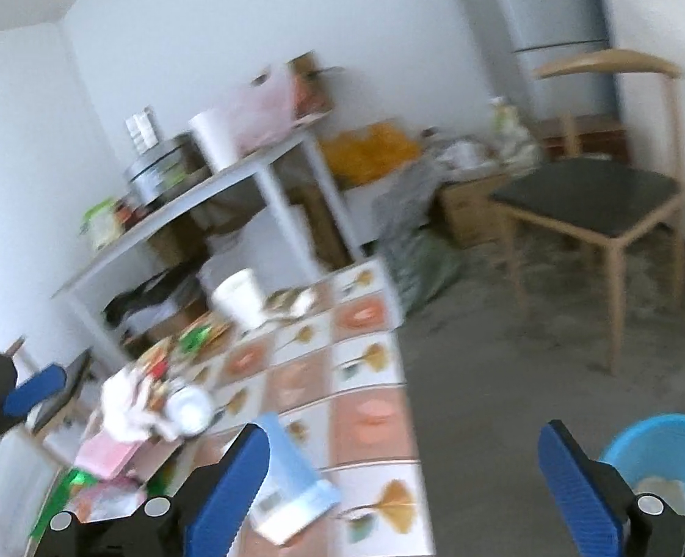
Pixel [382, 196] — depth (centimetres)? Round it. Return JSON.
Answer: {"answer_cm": 168}
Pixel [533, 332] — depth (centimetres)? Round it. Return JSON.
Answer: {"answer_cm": 96}
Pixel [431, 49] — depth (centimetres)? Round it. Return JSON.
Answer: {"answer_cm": 179}
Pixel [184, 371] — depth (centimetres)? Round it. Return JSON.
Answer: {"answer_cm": 62}
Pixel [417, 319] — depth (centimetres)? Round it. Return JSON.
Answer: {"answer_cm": 125}
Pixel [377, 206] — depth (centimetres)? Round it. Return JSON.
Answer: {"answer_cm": 169}
